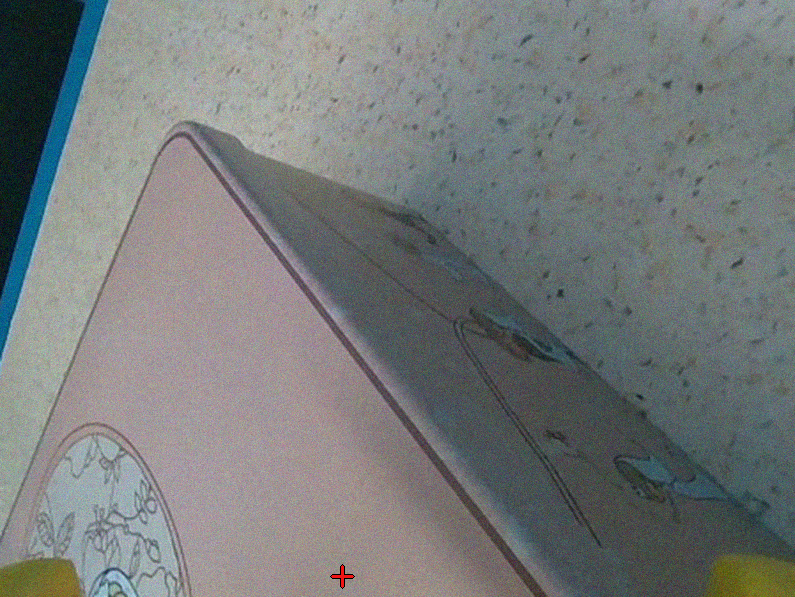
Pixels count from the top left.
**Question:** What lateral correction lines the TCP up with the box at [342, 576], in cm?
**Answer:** Left 0.8 centimetres

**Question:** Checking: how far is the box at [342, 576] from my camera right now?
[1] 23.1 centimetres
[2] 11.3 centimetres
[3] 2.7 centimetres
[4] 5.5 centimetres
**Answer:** [2]

